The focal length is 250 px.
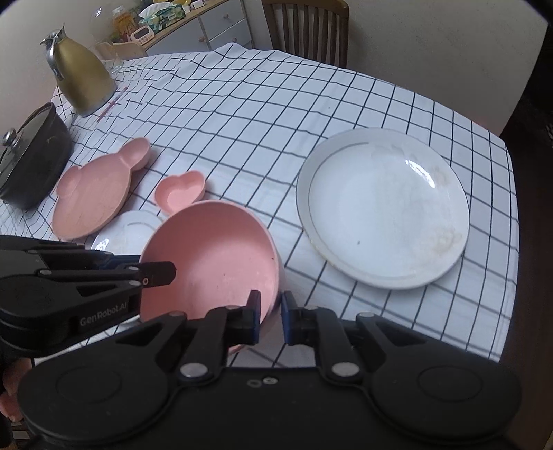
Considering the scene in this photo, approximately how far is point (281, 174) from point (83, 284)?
0.270m

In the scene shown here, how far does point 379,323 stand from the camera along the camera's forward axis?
0.083m

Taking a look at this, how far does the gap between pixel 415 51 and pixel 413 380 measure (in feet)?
3.815

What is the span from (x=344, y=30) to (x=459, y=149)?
0.722 metres

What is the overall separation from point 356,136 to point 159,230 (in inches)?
10.15

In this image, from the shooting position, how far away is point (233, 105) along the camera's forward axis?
1.326ft

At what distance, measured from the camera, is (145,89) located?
47.2cm

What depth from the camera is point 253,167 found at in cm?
33.9

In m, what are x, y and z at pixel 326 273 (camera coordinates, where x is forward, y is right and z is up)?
(0.266, 0.058, -0.041)

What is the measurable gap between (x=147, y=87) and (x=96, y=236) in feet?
1.210

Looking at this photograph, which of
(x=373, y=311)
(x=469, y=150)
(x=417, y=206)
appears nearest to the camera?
(x=373, y=311)

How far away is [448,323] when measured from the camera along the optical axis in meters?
0.218

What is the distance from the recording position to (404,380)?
0.159 feet

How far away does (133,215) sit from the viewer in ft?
1.070

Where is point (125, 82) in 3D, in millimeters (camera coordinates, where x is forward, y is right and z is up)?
(551, -413, 436)

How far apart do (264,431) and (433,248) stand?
0.271 meters

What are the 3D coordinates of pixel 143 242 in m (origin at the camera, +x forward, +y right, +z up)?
(0.313, -0.168, -0.010)

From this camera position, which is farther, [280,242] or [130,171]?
[130,171]

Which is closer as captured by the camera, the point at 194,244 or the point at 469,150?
the point at 194,244

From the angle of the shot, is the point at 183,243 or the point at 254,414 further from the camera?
the point at 183,243

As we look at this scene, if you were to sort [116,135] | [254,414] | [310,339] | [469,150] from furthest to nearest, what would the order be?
[116,135], [469,150], [310,339], [254,414]

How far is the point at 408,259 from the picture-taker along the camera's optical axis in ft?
0.811

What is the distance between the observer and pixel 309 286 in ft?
0.867
